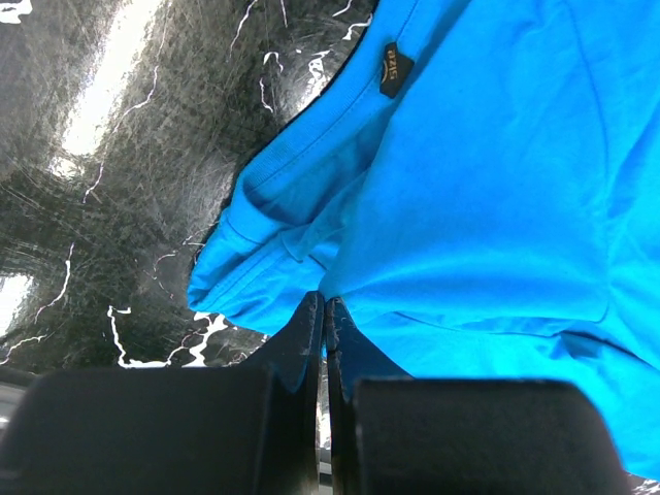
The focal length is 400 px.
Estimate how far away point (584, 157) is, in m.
0.193
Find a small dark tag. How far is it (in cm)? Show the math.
Location: (397, 66)
Edge pixels: (381, 91), (400, 53)
Span in pixels = √((400 − 381)² + (91 − 53)²) = 42 px
True span ≈ 1.6 cm
Depth = focal length × true span / span in pixels = 400 × 1.6 / 42 = 15.2 cm
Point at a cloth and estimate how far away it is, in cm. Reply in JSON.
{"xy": [477, 208], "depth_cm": 19.0}
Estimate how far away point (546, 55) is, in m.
0.170
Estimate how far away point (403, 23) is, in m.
0.155
